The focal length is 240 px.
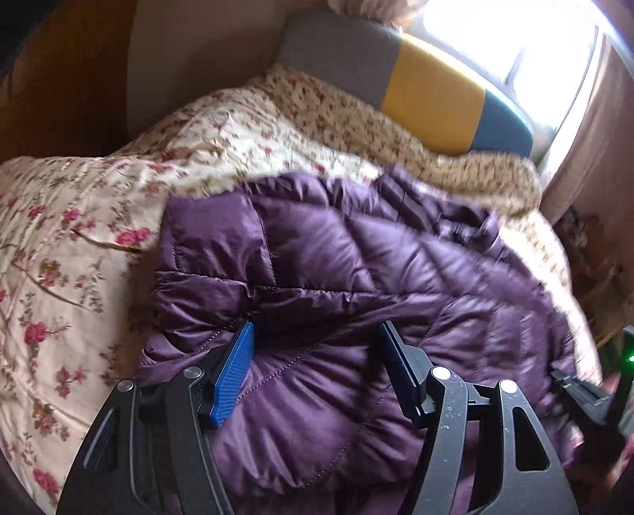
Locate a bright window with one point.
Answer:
(511, 52)

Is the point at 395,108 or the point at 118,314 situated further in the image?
the point at 395,108

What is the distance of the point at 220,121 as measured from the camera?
35.5 centimetres

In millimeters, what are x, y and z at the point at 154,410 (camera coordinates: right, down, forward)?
(-53, 48, 55)

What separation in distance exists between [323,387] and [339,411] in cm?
1.4

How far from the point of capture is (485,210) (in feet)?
0.842

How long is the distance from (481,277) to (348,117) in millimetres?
649

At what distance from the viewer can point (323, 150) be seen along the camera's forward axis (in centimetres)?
47.5

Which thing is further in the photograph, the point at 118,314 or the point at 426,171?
the point at 426,171

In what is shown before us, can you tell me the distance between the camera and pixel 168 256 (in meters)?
0.104

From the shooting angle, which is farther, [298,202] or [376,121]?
[376,121]

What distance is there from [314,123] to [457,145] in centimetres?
51.7

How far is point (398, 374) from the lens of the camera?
0.280ft

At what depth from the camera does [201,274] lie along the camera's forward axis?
0.109 m

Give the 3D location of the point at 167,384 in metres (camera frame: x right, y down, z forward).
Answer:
(-0.050, 0.041, 0.062)

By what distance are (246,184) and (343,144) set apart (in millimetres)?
637

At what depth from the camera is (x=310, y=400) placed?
3.77 inches

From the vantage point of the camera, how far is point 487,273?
0.628ft
